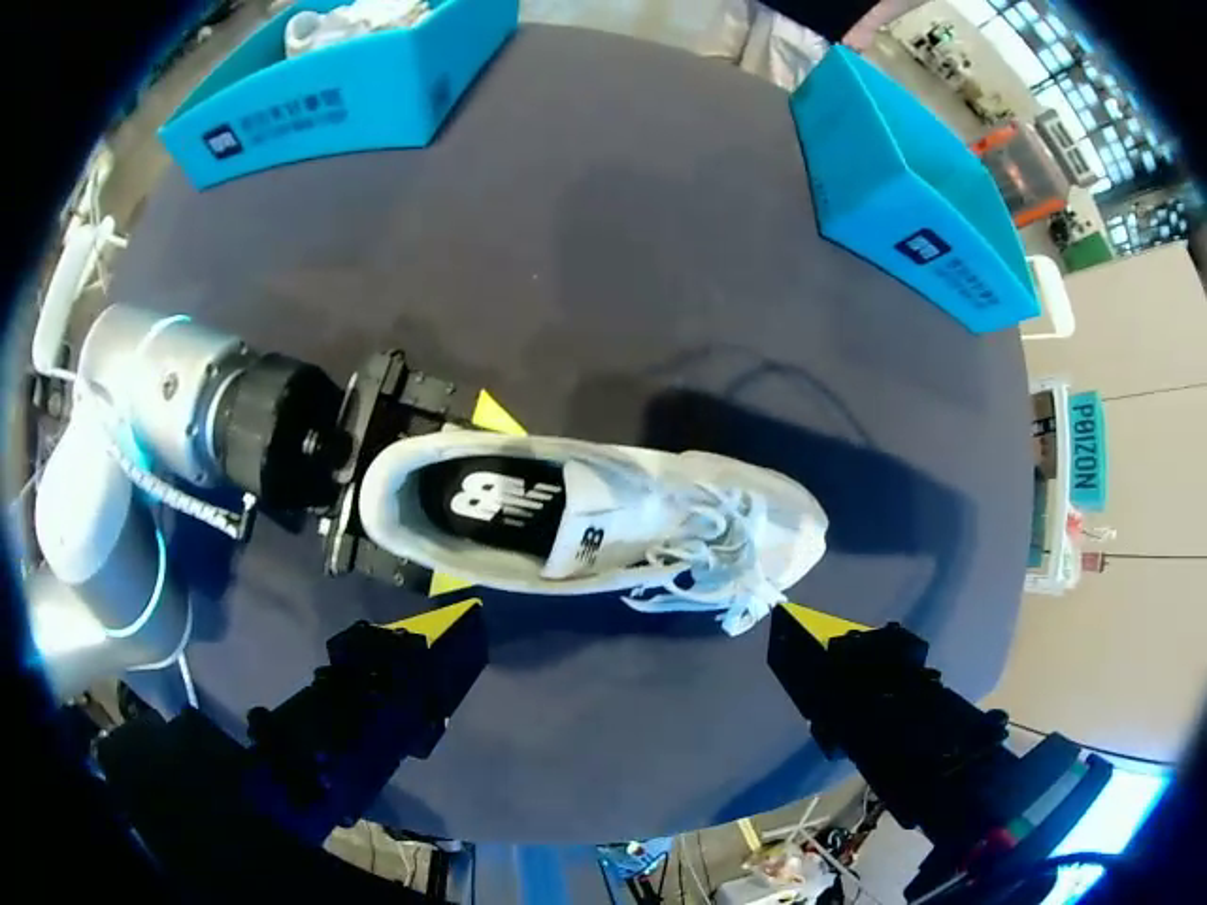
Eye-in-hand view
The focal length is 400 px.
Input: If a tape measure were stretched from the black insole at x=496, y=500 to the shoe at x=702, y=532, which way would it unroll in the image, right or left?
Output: right
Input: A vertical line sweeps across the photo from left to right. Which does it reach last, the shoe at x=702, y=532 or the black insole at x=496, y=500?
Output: the shoe
